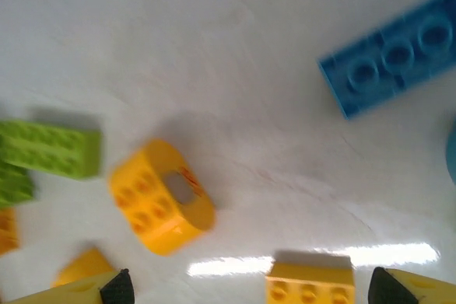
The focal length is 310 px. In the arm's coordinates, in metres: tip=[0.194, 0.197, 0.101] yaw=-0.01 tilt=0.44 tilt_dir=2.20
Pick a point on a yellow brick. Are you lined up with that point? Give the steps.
Yellow brick: at (310, 299)
Going straight down, the gripper lands at: (291, 212)
Offset right in the image ≈ 0.012 m
Offset up in the image ≈ -0.044 m
Image right, in the arm's axes = (cos(yaw), sin(yaw)) = (cos(-0.01), sin(-0.01)) = (1.000, -0.010)
Image up, in the arm's axes = (-sin(yaw), cos(yaw)) = (0.010, 1.000)
Move = offset right × image right + offset up × image up = 0.012 × (1.000, -0.010) + (-0.044) × (0.010, 1.000) = (0.012, -0.044) m
Target = tip + move = (0.194, 0.197) + (0.012, -0.044) = (0.206, 0.153) m
Length of the move = √(0.012² + (-0.044)²) = 0.046 m
Lined up (within 0.02 m)? 0.046 ≥ 0.02, so no
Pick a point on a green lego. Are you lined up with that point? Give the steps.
Green lego: at (57, 150)
Going straight down, the gripper lands at: (291, 212)
Offset right in the image ≈ -0.150 m
Offset up in the image ≈ 0.037 m
Image right, in the arm's axes = (cos(yaw), sin(yaw)) = (cos(-0.01), sin(-0.01)) = (1.000, -0.010)
Image up, in the arm's axes = (-sin(yaw), cos(yaw)) = (0.010, 1.000)
Move = offset right × image right + offset up × image up = -0.150 × (1.000, -0.010) + 0.037 × (0.010, 1.000) = (-0.150, 0.038) m
Target = tip + move = (0.194, 0.197) + (-0.150, 0.038) = (0.044, 0.235) m
Length of the move = √((-0.150)² + 0.038²) = 0.155 m
Lined up (within 0.02 m)? 0.155 ≥ 0.02, so no
